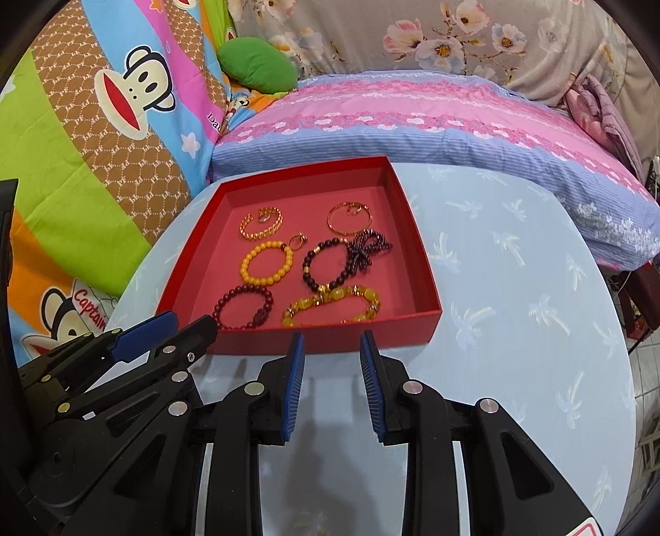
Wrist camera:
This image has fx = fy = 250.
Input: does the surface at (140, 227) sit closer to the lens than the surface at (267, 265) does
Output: no
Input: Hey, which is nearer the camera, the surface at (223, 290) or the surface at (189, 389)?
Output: the surface at (189, 389)
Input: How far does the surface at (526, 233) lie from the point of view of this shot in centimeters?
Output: 24.8cm
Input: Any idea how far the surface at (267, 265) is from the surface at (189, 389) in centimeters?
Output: 21.2cm
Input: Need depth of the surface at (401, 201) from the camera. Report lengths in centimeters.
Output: 25.1cm
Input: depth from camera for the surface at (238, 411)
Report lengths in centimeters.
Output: 6.5cm
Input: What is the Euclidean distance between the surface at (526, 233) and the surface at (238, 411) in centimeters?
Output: 34.1cm
